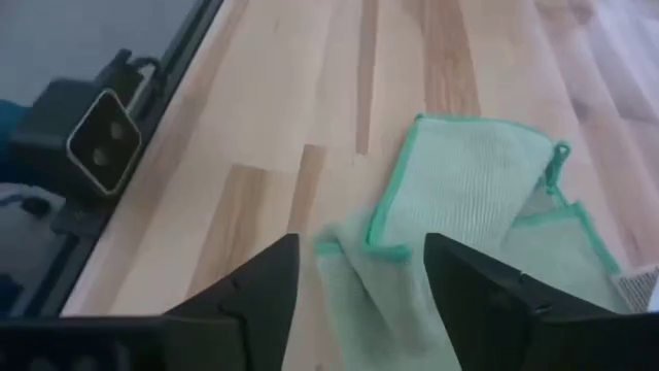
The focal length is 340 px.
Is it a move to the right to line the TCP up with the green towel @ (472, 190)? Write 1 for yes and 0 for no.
1
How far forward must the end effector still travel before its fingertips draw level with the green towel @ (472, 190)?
85 mm.
